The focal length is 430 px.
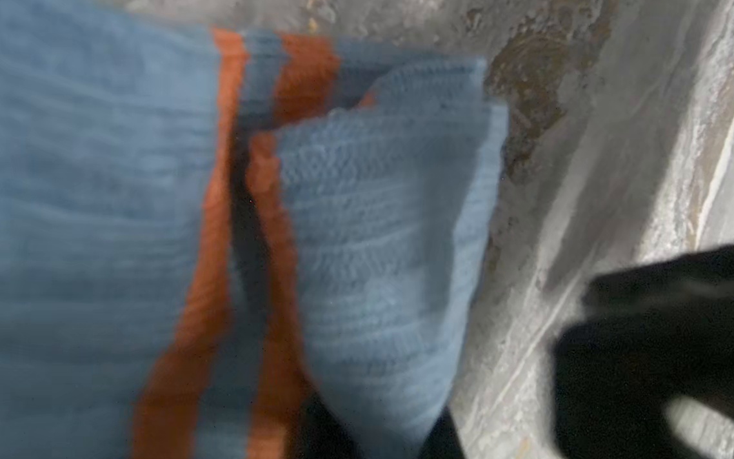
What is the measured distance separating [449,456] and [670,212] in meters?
0.11

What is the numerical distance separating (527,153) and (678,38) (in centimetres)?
6.1

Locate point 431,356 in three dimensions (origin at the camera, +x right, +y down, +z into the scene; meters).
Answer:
(0.010, 0.018, 0.074)

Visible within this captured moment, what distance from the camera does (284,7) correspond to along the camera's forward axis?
0.07 m

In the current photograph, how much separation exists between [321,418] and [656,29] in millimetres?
123

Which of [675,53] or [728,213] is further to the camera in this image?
[728,213]

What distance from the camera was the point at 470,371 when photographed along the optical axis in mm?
121

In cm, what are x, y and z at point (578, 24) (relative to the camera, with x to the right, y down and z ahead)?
(5.2, -4.7, 9.7)

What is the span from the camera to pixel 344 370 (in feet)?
0.23

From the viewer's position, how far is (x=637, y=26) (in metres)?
0.11

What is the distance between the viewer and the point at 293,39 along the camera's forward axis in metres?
0.07

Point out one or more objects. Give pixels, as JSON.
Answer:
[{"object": "blue sock", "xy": [17, 222]}]

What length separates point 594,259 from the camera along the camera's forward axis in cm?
12.9

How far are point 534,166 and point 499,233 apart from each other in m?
0.02

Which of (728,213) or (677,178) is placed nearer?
(677,178)

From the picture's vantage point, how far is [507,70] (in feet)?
0.31

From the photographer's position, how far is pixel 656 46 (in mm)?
111
